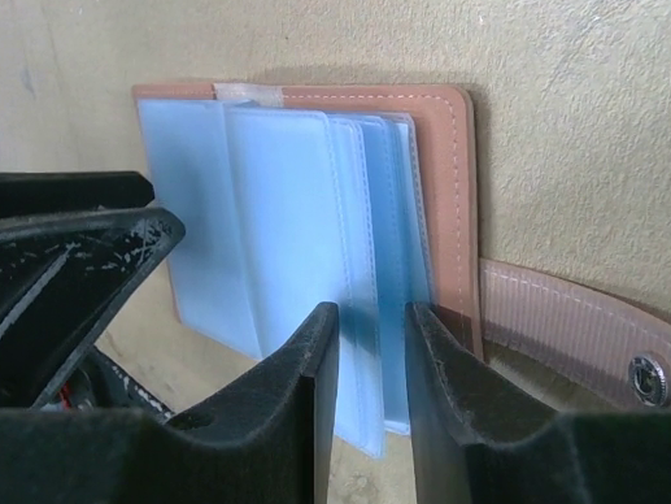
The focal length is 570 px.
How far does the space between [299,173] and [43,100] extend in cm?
22.4

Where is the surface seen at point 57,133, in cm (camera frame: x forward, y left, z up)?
(31.6, 15.0, 6.4)

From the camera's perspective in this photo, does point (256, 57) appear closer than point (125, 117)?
Yes

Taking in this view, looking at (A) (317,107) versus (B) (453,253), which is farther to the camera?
(A) (317,107)

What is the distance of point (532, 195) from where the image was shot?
11.9cm

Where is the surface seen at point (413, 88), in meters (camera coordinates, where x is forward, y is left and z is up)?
(0.129, -0.018, 0.037)

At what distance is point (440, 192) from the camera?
129 millimetres

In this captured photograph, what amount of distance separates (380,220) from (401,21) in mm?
46

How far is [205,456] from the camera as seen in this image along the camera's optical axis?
0.145 ft

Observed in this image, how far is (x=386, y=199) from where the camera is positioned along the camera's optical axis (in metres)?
0.135

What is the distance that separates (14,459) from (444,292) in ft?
0.370

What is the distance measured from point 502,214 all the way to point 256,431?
8.2 centimetres

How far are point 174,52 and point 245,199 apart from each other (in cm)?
6.5

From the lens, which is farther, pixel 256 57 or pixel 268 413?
pixel 256 57

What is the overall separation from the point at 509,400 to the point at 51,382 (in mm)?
152

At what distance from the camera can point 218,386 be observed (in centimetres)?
27.3

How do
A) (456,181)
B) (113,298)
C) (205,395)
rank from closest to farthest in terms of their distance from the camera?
(456,181) < (113,298) < (205,395)

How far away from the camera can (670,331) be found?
103 mm

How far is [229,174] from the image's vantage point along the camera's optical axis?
18.4 centimetres

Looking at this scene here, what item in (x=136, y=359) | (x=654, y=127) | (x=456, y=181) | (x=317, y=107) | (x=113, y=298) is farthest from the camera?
(x=136, y=359)

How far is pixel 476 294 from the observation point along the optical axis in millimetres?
133

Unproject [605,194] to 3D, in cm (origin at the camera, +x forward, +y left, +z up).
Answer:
(10.7, -5.3, 1.1)

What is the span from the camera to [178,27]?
0.197 m
